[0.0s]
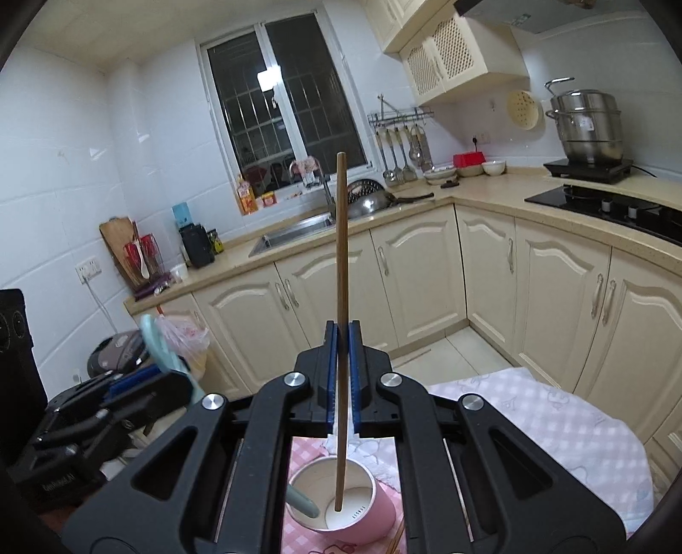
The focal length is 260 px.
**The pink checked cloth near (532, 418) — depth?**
It's roughly 0.23 m from the lens.

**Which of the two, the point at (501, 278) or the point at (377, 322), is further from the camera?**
It would be the point at (377, 322).

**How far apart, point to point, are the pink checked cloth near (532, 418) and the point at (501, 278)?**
About 0.84 m, straight-line.

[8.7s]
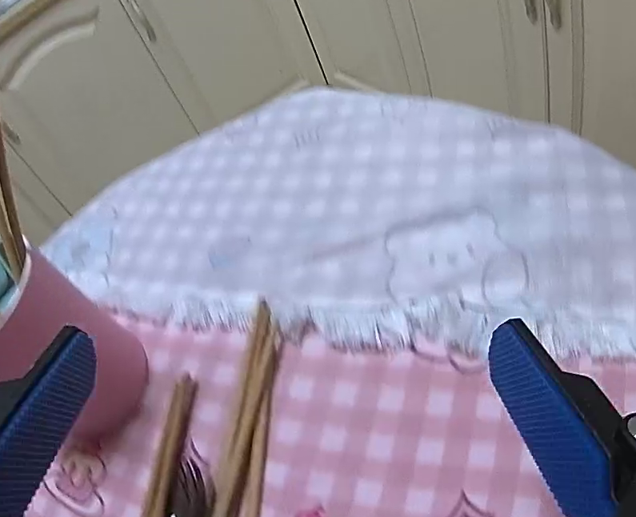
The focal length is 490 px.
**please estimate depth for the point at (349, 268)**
About 0.29 m from the camera.

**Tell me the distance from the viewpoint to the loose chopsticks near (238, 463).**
Its depth is about 0.23 m.

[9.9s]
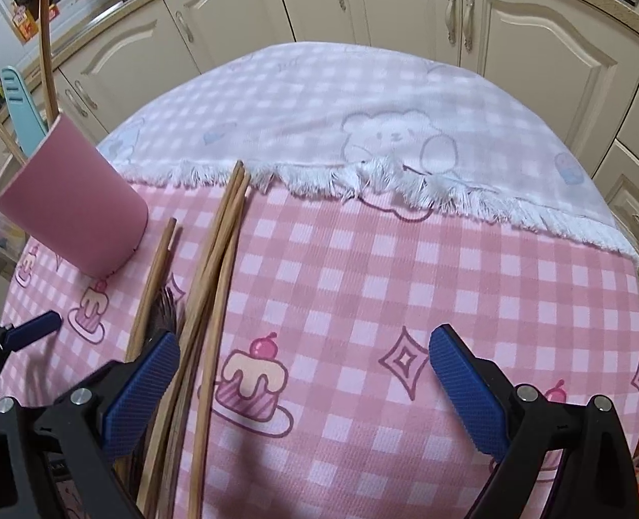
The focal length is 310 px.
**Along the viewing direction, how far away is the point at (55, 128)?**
The point at (55, 128) sits about 0.12 m away.

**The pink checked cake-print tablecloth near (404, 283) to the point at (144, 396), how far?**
Straight line: 0.13 m.

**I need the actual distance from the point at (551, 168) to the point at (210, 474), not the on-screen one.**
0.28 m or so.

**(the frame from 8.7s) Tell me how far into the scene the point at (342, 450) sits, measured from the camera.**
Around 0.23 m.

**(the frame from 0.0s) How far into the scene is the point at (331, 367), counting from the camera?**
Estimated at 0.08 m.

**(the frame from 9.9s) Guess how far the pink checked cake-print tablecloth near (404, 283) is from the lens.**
I'd estimate 0.16 m.

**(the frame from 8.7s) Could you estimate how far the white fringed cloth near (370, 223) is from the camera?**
Roughly 0.30 m.

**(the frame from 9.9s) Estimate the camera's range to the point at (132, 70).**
Approximately 0.81 m.

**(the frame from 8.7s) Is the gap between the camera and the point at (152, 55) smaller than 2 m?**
Yes.

